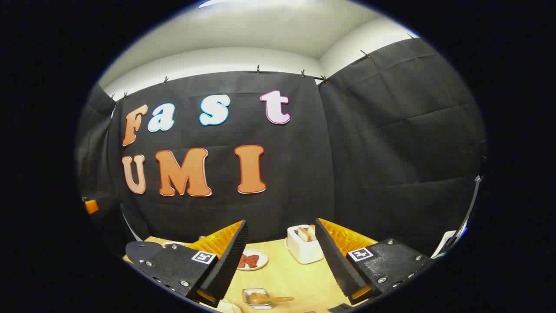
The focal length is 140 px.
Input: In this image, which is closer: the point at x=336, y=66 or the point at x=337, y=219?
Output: Measured from the camera, the closer of the point at x=336, y=66 and the point at x=337, y=219 is the point at x=337, y=219.
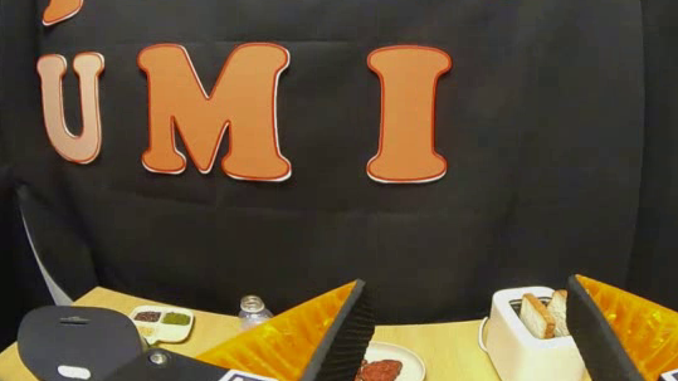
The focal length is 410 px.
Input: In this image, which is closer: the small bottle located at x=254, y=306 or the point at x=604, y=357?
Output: Measured from the camera, the closer of the small bottle located at x=254, y=306 and the point at x=604, y=357 is the point at x=604, y=357.
